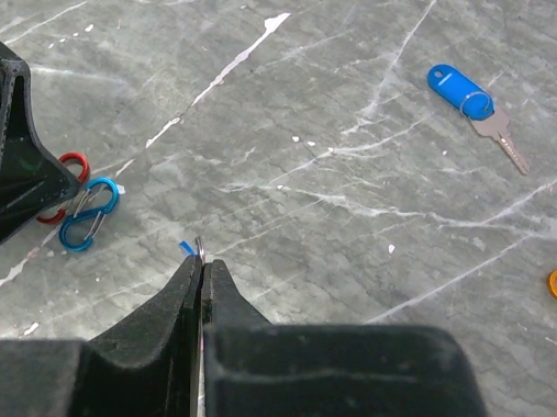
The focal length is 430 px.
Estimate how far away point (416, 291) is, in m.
0.261
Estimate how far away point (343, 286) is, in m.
0.264
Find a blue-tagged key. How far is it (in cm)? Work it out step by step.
Position in the image: (447, 80)
Endpoints: (473, 127), (494, 105)
Size in pixels = √((494 - 473)² + (127 - 105)²) = 30 px
True size ≈ 1.9 cm
Depth = focal length × true size / size in pixels = 430 × 1.9 / 30 = 27.2 cm
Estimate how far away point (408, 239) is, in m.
0.269
